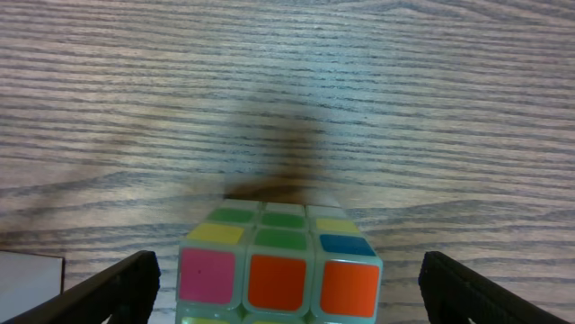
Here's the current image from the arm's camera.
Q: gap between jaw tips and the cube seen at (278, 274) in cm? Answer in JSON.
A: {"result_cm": 1.8}
